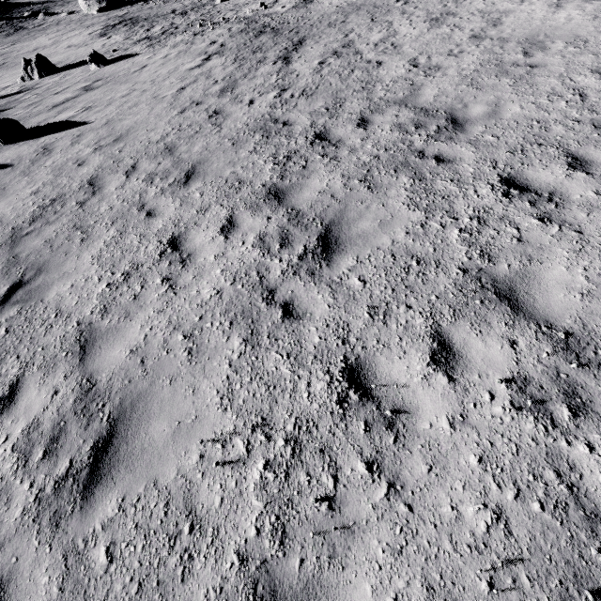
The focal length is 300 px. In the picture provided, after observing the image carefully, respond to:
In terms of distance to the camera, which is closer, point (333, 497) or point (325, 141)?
point (333, 497)

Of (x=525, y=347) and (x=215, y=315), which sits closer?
(x=525, y=347)

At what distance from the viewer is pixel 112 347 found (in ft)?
14.3

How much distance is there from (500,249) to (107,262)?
650 centimetres

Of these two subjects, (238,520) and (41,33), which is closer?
(238,520)

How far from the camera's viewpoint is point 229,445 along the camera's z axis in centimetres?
335

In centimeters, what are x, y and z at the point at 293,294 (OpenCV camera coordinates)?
(-10, -9, 437)

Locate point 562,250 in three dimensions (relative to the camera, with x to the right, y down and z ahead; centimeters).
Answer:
(344, -66, 394)

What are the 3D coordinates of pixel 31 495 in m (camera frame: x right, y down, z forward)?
(-3.03, 2.19, 3.38)

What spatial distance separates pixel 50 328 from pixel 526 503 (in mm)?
6543

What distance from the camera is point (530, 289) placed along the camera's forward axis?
373cm

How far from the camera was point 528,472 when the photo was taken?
274 cm

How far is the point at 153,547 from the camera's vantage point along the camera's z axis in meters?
2.94

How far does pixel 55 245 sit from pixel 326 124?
21.5 ft

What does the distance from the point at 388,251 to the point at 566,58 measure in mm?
7016

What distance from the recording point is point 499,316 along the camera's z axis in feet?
11.9

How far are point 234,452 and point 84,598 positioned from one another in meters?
1.77

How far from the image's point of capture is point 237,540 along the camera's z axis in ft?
9.36

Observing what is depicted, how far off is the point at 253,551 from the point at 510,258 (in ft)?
14.9

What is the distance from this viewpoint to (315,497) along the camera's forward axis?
2.93 metres

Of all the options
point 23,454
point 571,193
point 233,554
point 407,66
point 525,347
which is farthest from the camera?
point 407,66

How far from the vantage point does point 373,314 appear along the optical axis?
12.9 feet

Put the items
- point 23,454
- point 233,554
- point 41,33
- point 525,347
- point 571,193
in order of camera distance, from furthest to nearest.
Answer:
point 41,33
point 571,193
point 23,454
point 525,347
point 233,554
